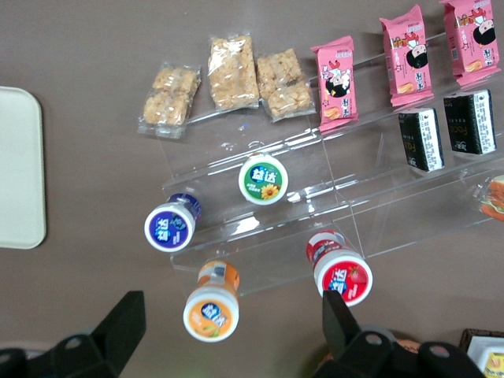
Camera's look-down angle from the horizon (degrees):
79
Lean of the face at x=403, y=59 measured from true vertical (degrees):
88
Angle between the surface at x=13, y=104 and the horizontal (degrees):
1
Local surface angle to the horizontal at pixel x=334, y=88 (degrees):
2
